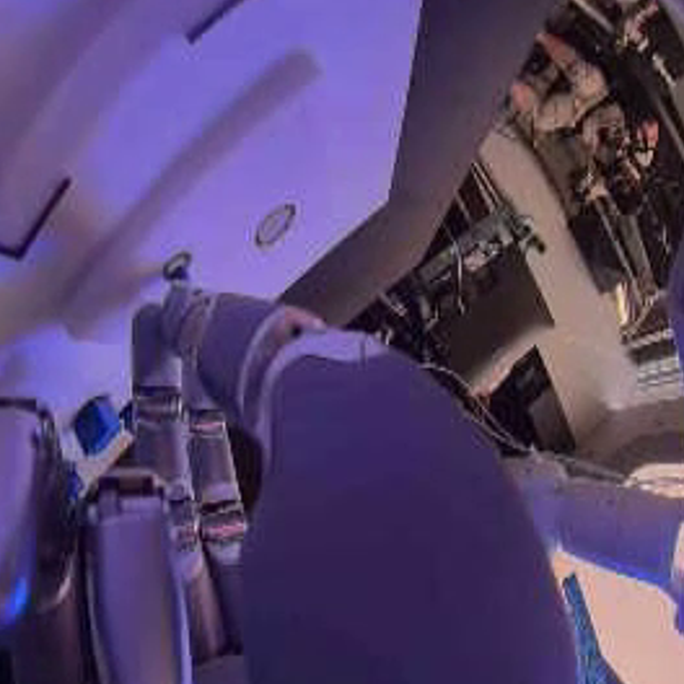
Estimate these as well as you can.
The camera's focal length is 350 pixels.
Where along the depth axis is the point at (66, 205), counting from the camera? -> 7.1 cm
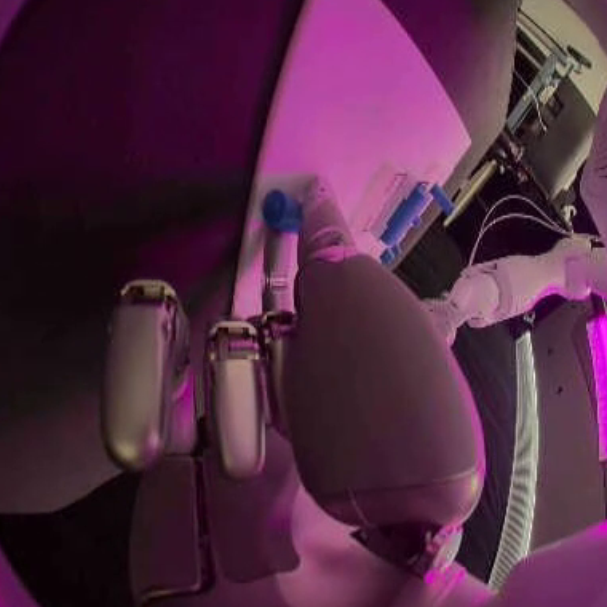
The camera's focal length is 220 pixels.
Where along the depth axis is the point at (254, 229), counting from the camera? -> 10.8 cm
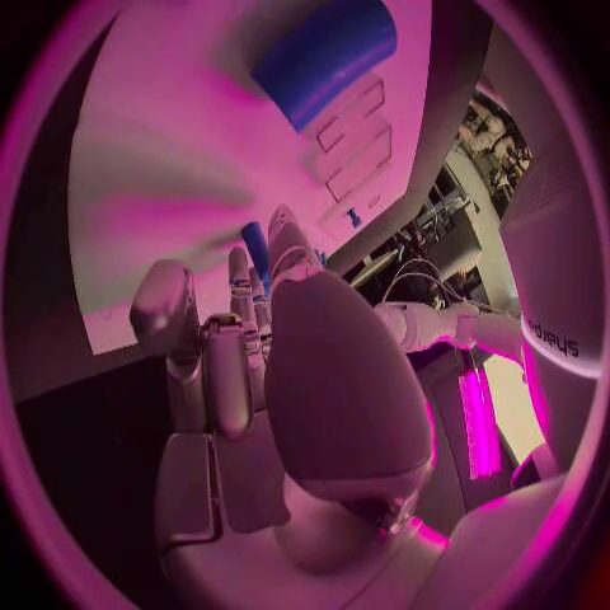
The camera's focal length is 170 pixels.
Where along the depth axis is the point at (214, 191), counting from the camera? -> 9.4 cm
